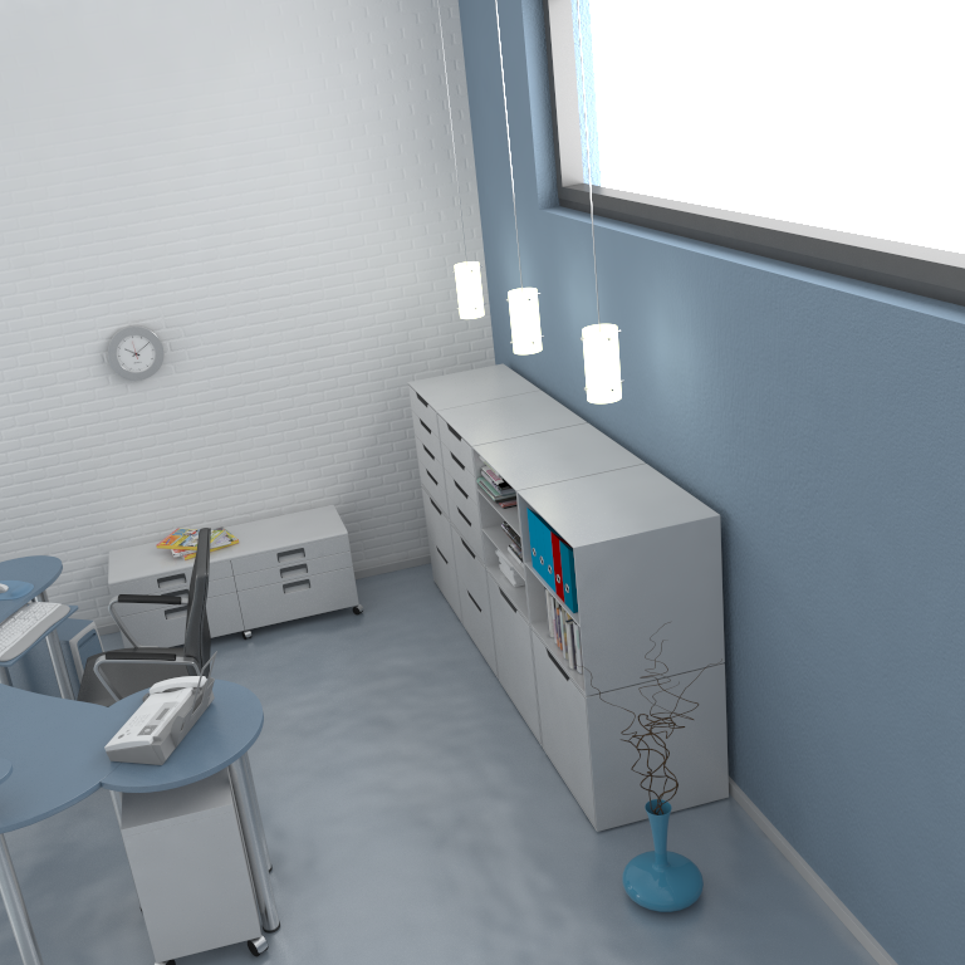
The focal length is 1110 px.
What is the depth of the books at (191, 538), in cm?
580.5
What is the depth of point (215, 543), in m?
5.800
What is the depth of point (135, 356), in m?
5.633
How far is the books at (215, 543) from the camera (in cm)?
582.8
